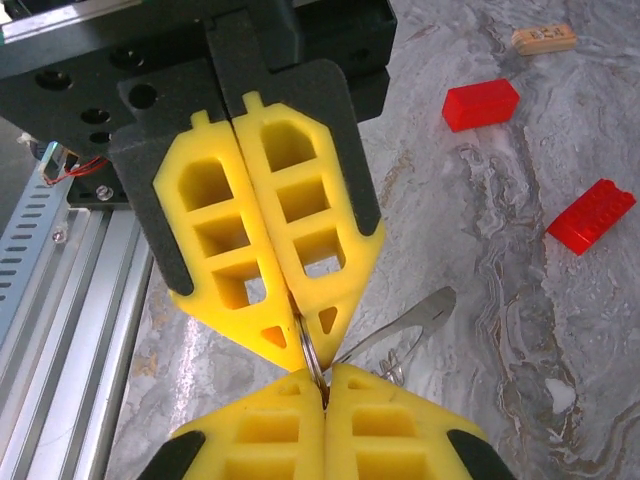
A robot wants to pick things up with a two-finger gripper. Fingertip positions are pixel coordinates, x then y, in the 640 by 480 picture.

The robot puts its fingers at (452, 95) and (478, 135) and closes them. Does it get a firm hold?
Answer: Yes

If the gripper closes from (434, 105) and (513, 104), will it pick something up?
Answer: Yes

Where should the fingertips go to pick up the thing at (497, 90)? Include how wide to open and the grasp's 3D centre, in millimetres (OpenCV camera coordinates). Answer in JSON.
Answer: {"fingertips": [[436, 117], [517, 108]], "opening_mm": 82, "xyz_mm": [152, -124, 380]}

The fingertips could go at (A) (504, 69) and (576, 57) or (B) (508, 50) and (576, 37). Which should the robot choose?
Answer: B

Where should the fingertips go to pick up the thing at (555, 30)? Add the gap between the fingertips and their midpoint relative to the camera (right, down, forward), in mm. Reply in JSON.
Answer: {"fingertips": [[525, 25], [545, 63]], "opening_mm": 72, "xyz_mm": [244, -224, 441]}

